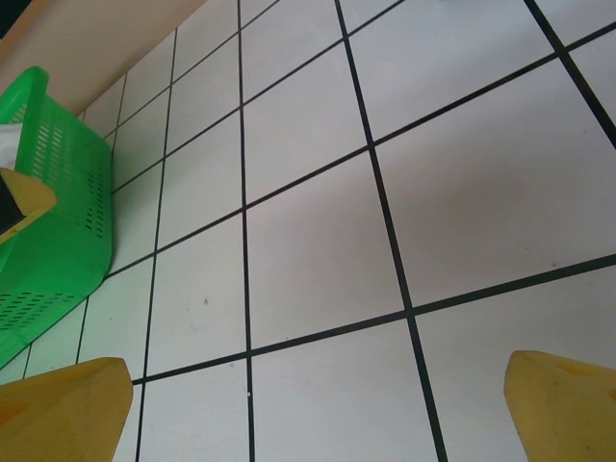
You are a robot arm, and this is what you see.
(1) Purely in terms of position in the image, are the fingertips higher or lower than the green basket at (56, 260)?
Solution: Lower.
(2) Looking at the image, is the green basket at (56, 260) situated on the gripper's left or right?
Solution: Left.
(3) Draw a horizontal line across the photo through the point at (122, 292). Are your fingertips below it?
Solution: Yes.
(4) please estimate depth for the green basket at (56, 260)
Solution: Approx. 12 in.
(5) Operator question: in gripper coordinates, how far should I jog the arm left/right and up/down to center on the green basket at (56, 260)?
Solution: Left 8 in, down 3 in.
